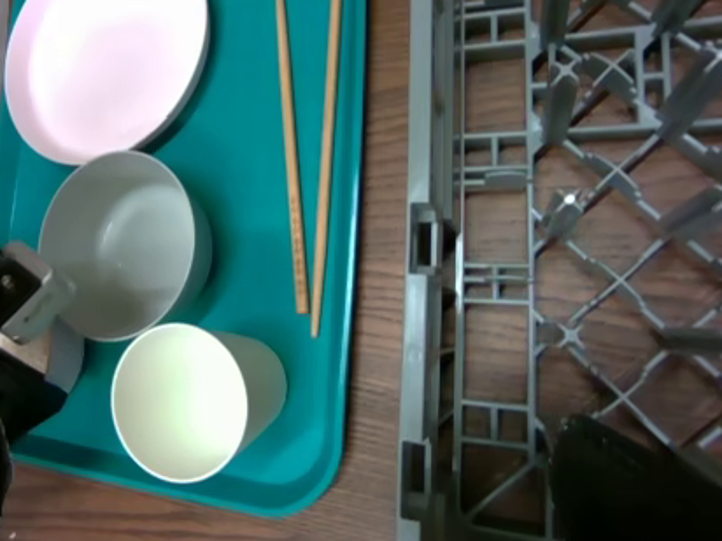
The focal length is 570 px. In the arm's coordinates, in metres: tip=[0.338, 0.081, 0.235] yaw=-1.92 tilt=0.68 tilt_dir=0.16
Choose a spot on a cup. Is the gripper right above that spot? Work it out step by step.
Cup: pixel (181, 403)
Going straight down, the gripper lands at: (408, 374)
Offset right in the picture: about -0.119 m
Offset up in the picture: about -0.021 m
Picture right, in the arm's axes = (cos(yaw), sin(yaw)) = (cos(-1.92), sin(-1.92)) = (-0.342, -0.940)
Picture up, in the arm's axes = (-sin(yaw), cos(yaw)) = (0.940, -0.342)
Move = offset right * picture right + offset up * picture up = -0.119 * (-0.342, -0.940) + (-0.021) * (0.940, -0.342) = (0.021, 0.119) m
New position = tip + move = (0.338, 0.081) + (0.021, 0.119) = (0.359, 0.200) m
Length of the move = sqrt(0.021^2 + 0.119^2) = 0.121 m
Lined up (within 0.02 m)? 0.121 >= 0.02, so no
